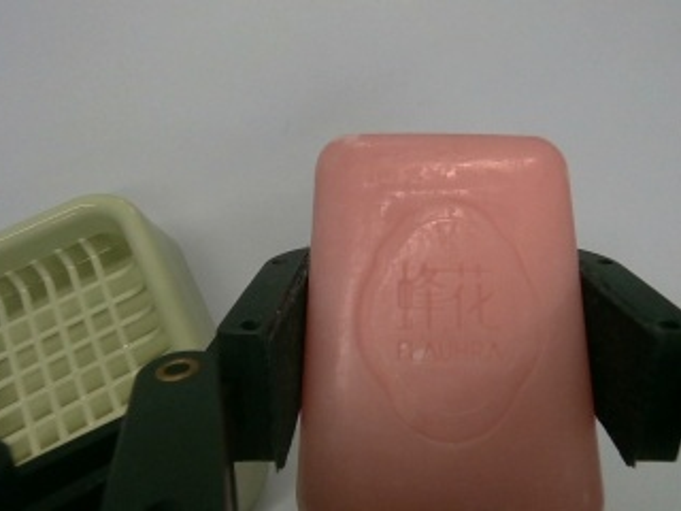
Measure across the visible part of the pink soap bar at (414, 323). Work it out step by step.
Real size ≈ 4.6 cm
Edge pixels: (307, 323), (582, 323)
Size in pixels = 582 - 307 = 275 px
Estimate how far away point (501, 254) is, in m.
0.08
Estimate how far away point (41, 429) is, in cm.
15.0
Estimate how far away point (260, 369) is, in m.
0.07
